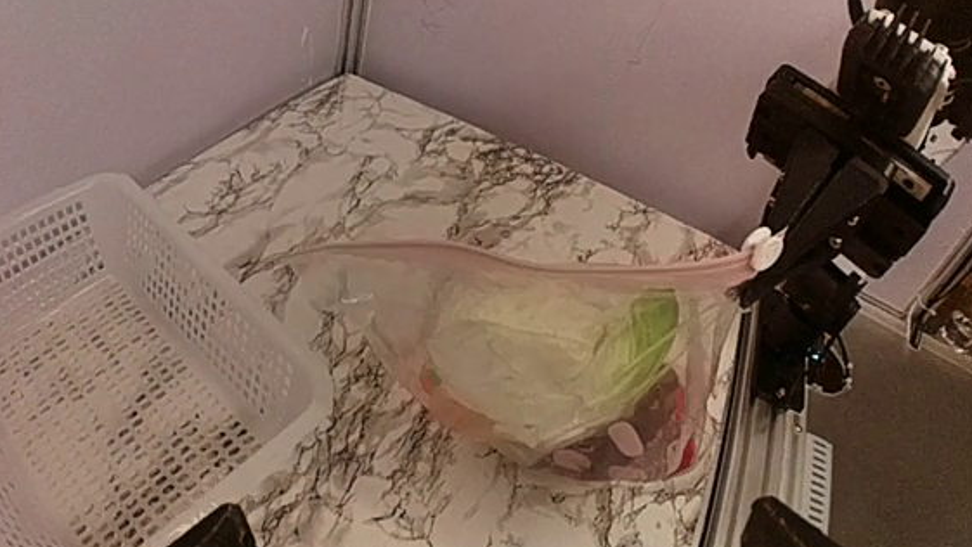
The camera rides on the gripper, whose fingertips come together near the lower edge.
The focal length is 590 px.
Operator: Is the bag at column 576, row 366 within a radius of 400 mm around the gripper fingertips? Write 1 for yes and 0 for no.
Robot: 1
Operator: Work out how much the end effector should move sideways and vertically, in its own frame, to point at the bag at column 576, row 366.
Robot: 38 mm to the right and 81 mm down
